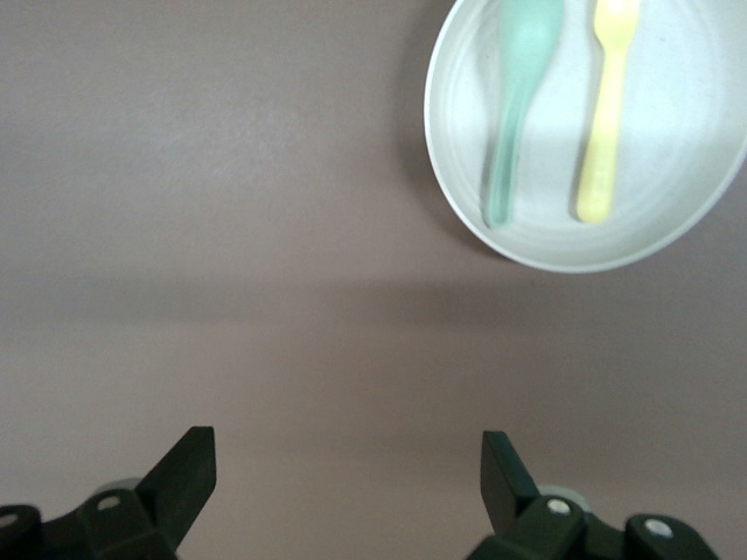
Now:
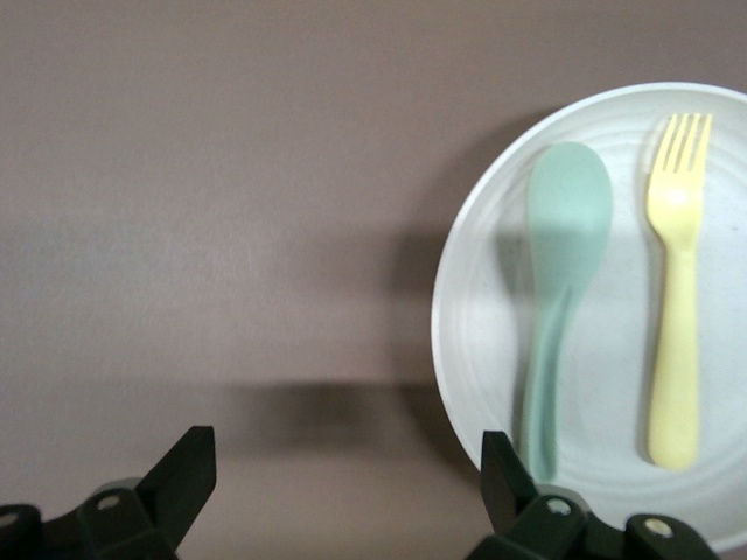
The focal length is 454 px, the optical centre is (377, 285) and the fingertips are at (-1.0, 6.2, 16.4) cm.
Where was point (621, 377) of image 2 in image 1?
[561, 156]
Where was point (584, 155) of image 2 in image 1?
out of view
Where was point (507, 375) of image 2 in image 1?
[479, 152]
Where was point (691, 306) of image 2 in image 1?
[617, 101]
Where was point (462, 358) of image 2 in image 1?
[447, 139]
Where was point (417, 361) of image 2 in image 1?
[416, 147]
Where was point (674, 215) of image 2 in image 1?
[613, 27]
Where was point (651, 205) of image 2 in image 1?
[597, 18]
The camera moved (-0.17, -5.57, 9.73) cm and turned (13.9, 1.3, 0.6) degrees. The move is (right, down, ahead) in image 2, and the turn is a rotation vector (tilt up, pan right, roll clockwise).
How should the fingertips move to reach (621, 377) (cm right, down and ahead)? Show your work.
Match in image 1: (561, 156)
Lens distortion: small
Corrected for the turn = (561, 156) rotated by (-13.9, -1.3, -0.6) degrees = (542, 268)
Parallax in y = 268 - 377 = -109 px
Pixels from centre = 268 - 285 = -17 px
Depth = (focal length × move down - pixels from centre × move ahead) / parallax = (454 × (-5.57) - (-17) × 9.73) / (-109) = (-2528.78 - (-165.41)) / (-109) = -2363.37 / (-109) = 21.7 cm
Right of the camera ≈ 11.8 cm
Down from the camera ≈ 4.5 cm
From the fingertips = (right, down, depth) - fingertips = (11.8, 4.5, 21.7) - (-1.0, 6.2, 16.4) = (12.8, -1.7, 5.3) cm
If I closed now, would that point be between the fingertips? no
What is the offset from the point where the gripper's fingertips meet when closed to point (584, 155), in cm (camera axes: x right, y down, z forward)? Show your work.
Match in image 1: out of view, so can't triangulate
Estimated depth ≈ 18.9 cm
Right of the camera = (x - centre x) × depth / focal length = (584 - 377) × 18.9 / 454 = 8.6 cm
Down from the camera = (y - centre y) × depth / focal length = (155 - 285) × 18.9 / 454 = -5.4 cm
From the fingertips = (right, down, depth) - fingertips = (8.6, -5.4, 18.9) - (-1.0, 6.2, 16.4) = (9.6, -11.6, 2.5) cm
If I closed now, would that point be between the fingertips? no
